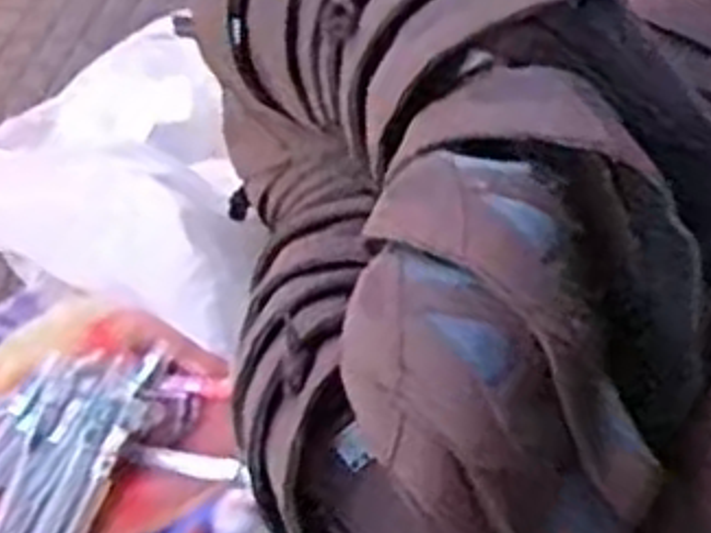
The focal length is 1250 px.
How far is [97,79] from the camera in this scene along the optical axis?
124.7cm

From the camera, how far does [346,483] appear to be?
70.5 centimetres

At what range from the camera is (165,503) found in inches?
31.12

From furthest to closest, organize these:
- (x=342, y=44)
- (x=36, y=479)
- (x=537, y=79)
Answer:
(x=36, y=479), (x=342, y=44), (x=537, y=79)

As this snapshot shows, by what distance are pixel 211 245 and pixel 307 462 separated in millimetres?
214

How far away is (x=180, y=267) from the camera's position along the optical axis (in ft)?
2.733

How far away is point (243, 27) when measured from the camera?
78.3 centimetres

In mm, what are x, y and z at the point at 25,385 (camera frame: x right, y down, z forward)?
(-223, 82, 863)

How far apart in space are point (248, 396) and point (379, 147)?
6.54 inches

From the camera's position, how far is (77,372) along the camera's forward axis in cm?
85.0

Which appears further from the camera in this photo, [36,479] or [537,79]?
[36,479]

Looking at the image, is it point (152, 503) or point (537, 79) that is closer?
point (537, 79)

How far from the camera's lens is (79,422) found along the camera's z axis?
813mm

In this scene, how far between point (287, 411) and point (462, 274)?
0.519 ft

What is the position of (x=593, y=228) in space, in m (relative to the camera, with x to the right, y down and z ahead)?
(0.121, -0.019, 0.626)

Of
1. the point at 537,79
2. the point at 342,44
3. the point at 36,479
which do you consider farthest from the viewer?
the point at 36,479

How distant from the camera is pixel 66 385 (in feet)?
2.761

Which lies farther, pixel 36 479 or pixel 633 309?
pixel 36 479

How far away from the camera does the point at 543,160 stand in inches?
24.34

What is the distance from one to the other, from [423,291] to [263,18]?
0.253m

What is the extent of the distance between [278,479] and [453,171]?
208 millimetres

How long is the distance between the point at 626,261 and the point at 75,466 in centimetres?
37.7

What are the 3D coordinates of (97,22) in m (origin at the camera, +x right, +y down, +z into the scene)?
(-0.299, -0.283, 1.520)
